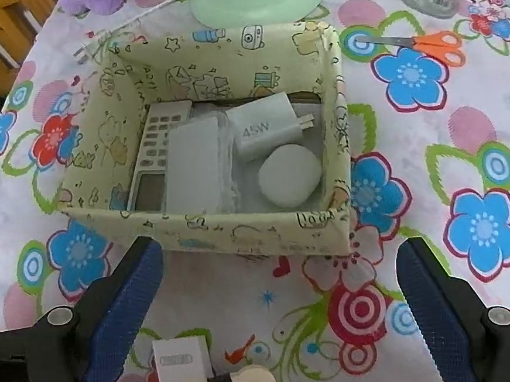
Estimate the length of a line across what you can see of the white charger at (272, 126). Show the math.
Real size ≈ 4.6 cm
Opposite edges: (263, 97), (278, 146)
Apparent size = √((278 − 263)² + (146 − 97)²) = 51 px
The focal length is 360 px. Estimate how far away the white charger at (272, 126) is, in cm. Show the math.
Distance = focal length × real size ÷ apparent size = 360 × 4.6 ÷ 51 = 32.5 cm
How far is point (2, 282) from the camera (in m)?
0.286
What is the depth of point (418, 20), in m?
0.390
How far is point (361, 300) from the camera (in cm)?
26.0
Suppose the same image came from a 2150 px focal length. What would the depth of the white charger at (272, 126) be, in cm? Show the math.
Distance = focal length × real size ÷ apparent size = 2150 × 4.6 ÷ 51 = 193.9 cm
